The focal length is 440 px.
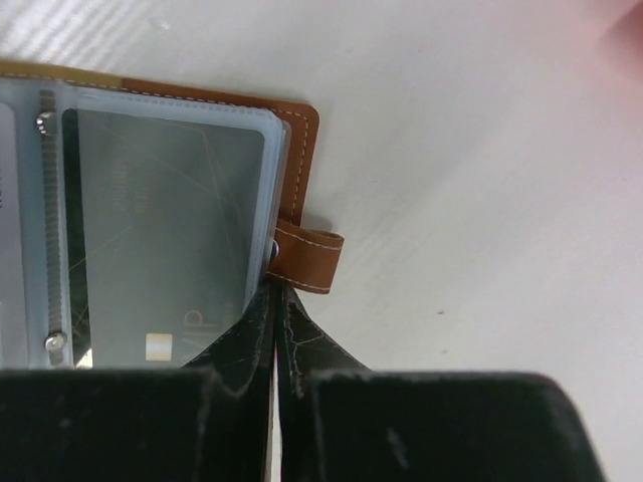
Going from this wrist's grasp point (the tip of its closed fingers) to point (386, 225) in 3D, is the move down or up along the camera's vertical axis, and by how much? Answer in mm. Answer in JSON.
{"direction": "up", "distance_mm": 23}

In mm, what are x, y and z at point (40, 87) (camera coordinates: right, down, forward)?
(-75, -41, 109)

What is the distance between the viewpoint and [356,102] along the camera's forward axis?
0.456ft

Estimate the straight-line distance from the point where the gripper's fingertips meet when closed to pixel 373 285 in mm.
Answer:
40

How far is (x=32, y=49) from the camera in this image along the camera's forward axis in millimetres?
109

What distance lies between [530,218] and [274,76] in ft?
0.367

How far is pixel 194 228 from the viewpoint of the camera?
0.445ft

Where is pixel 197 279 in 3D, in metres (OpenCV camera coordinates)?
(-0.042, 0.013, 0.142)

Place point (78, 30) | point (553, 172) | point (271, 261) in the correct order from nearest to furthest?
point (78, 30)
point (271, 261)
point (553, 172)

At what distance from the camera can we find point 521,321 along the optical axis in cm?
19.4

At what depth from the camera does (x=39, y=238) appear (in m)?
0.121

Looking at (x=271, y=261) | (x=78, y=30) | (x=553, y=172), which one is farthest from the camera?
(x=553, y=172)

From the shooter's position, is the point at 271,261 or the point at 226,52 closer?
the point at 226,52

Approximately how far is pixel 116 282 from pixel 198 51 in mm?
76

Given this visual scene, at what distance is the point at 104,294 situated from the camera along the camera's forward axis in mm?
136

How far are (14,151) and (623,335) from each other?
25.5 cm

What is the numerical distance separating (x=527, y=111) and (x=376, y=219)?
0.063m

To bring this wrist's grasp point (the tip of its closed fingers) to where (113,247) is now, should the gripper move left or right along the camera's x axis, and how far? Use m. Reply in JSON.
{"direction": "left", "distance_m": 0.050}

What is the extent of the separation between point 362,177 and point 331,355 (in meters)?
0.078

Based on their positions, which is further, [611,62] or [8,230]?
[611,62]

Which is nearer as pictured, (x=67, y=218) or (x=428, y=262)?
(x=67, y=218)

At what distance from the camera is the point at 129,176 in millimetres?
125

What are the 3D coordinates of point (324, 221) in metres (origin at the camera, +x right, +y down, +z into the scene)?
(0.001, -0.007, 0.152)

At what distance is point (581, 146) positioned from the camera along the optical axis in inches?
6.60

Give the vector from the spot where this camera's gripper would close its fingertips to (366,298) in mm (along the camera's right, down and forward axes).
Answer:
(33, 5, 20)

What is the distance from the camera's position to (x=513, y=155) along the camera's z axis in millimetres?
161

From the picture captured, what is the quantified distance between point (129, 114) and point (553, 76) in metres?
0.138
